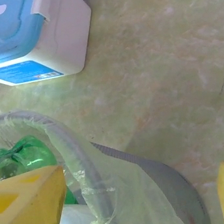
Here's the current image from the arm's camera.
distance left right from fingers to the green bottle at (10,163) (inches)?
4.0 inches left, approximately.
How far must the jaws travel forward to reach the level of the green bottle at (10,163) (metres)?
Around 0.084 metres to go.
